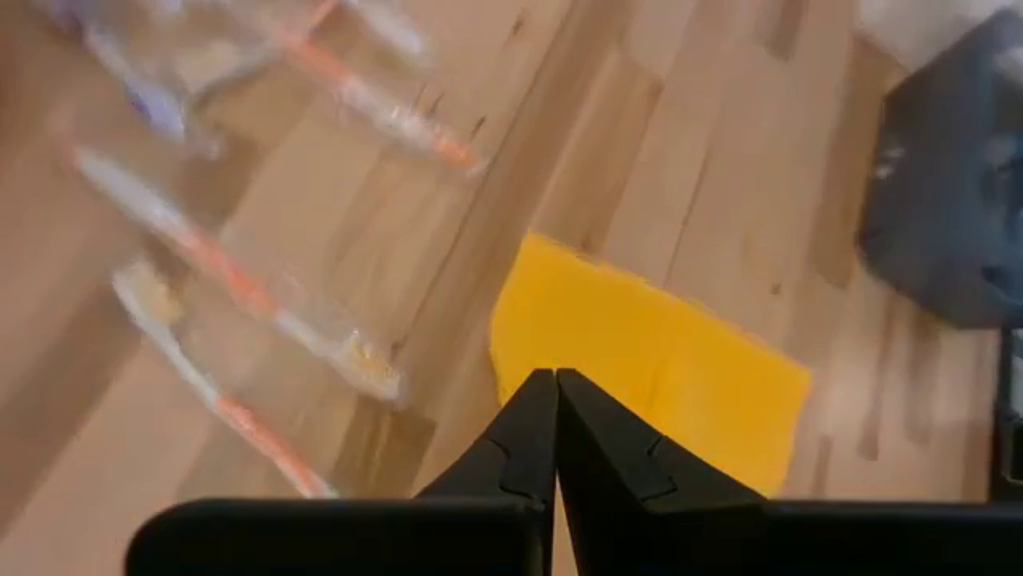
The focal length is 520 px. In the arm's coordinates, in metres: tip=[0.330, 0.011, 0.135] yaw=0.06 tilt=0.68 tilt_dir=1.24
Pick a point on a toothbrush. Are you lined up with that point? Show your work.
Toothbrush: pixel (349, 354)
Going straight down, the gripper lands at: (446, 415)
Error right in the image ≈ -0.046 m
Error up in the image ≈ 0.027 m
Image right, in the arm's axes = (cos(yaw), sin(yaw)) = (cos(0.06), sin(0.06)) = (0.998, 0.060)
Image up, in the arm's axes = (-sin(yaw), cos(yaw)) = (-0.060, 0.998)
Move = error right × image right + error up × image up = -0.046 × (0.998, 0.060) + 0.027 × (-0.060, 0.998) = (-0.048, 0.024) m
Target = tip + move = (0.330, 0.011) + (-0.048, 0.024) = (0.282, 0.035) m
Distance to move = √((-0.048)² + 0.024²) = 0.054 m
Lined up (within 0.02 m)? 0.054 ≥ 0.02, so no
